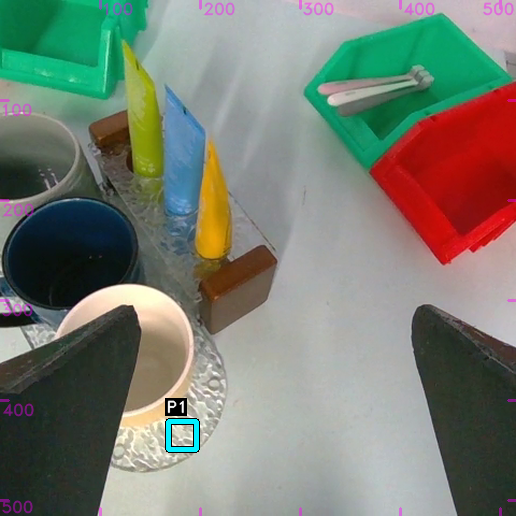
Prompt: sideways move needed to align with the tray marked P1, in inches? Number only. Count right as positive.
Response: -2.7

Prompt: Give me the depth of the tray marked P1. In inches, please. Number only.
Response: 13.6

